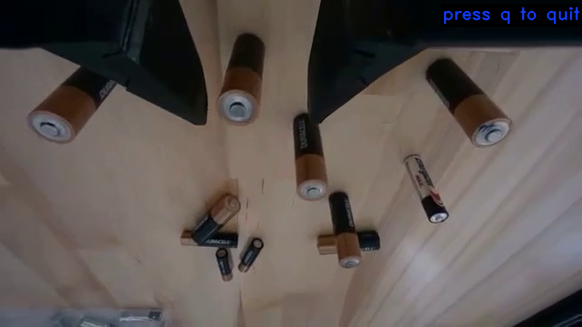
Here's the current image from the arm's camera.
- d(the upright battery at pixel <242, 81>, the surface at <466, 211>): 0.206 meters
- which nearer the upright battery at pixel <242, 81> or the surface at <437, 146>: the upright battery at pixel <242, 81>
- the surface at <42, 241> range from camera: 0.230 meters
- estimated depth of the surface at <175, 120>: 0.156 meters
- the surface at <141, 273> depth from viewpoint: 0.272 meters
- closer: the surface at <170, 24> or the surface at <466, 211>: the surface at <170, 24>
